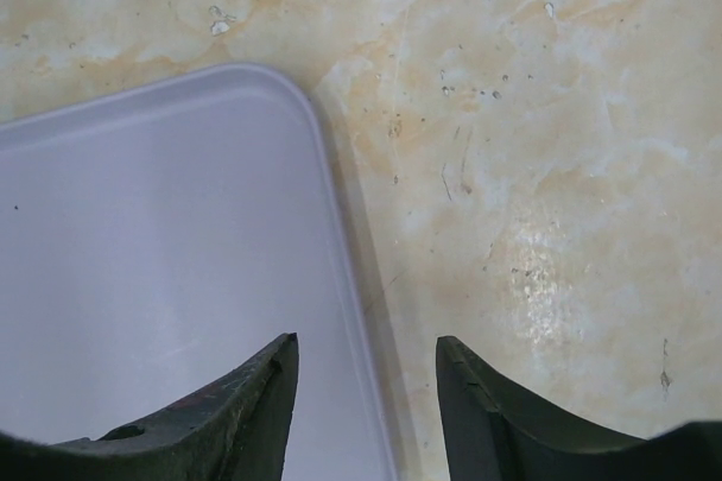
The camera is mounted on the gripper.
At which pixel can you see a lavender tray, and how far away, in cm?
x=144, y=263, 20.8 centimeters
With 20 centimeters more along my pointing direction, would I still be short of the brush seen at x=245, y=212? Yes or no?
not in this picture
